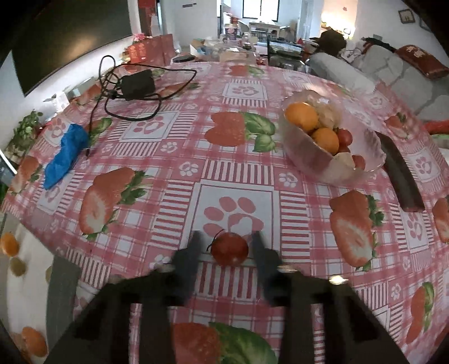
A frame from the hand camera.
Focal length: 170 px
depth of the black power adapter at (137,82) approximately 0.248 m
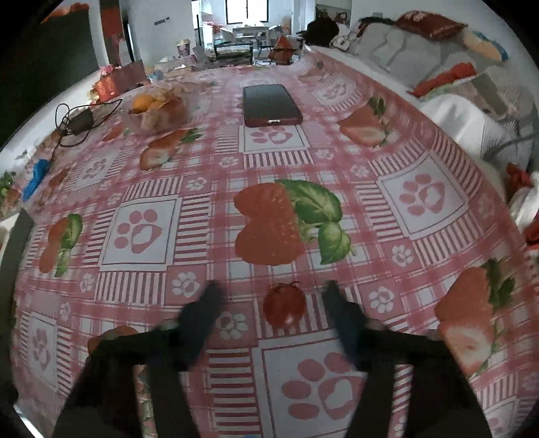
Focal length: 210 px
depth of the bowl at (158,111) approximately 0.207 m
